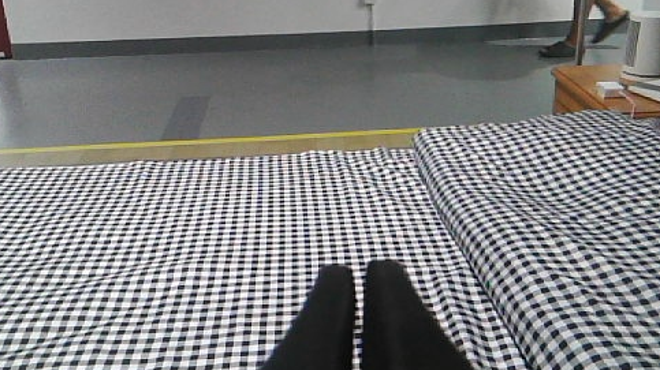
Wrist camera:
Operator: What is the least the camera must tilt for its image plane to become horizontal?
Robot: 68 degrees
